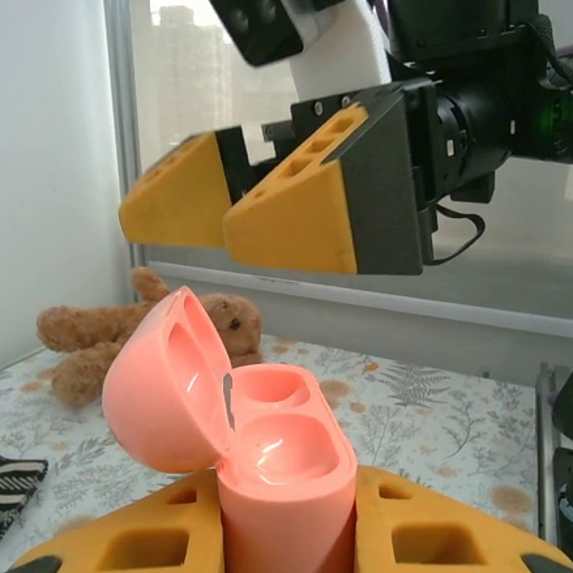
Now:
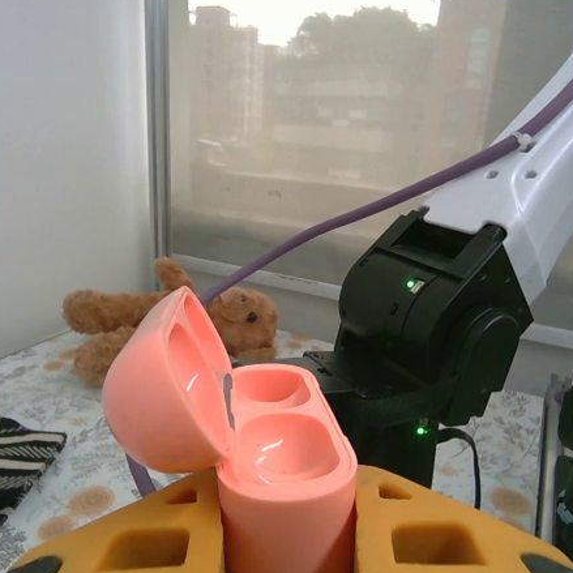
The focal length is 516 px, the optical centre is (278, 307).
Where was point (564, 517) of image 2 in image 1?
[569, 514]
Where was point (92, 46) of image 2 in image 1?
[51, 50]
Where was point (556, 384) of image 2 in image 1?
[546, 373]
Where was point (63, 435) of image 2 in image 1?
[44, 462]
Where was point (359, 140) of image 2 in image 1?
hidden
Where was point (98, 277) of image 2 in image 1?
[73, 290]
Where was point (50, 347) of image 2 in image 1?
[26, 368]
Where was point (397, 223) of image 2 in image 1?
moved
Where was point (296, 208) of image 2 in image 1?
hidden
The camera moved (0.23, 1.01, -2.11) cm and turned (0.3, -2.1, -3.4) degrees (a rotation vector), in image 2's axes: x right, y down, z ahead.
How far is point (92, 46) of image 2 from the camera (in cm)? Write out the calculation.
Match in image 1: (51, 50)
Lens distortion: small
Without the rotation = (51, 50) rotated by (-0.3, 2.1, 3.4) degrees = (89, 45)
Disparity in x = 89 - 92 = -3 px, too small to triangulate
Estimated depth ≈ 83.6 cm
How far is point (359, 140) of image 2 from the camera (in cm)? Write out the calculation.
Match in image 1: hidden, so can't triangulate
Estimated depth ≈ 86.2 cm
